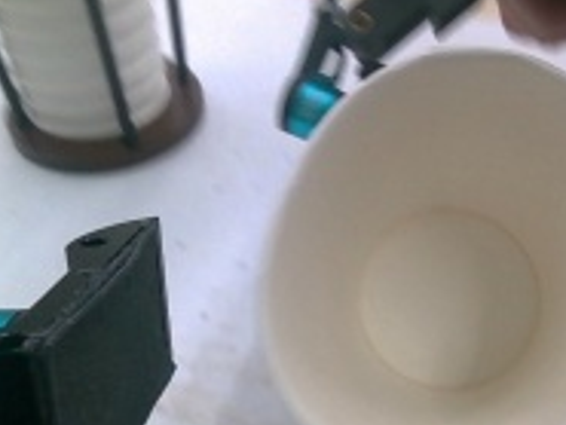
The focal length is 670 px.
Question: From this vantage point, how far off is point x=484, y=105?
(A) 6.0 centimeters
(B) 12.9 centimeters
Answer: B

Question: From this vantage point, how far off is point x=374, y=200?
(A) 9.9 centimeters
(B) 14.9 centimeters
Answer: B

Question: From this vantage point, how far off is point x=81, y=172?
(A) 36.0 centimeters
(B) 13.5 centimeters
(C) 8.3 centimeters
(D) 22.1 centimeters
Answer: A

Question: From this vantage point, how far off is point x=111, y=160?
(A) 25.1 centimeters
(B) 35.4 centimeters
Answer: B

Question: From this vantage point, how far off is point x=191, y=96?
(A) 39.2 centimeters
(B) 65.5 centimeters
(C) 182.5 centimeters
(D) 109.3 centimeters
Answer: A

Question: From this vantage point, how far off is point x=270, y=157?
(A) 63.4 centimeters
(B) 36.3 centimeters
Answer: B

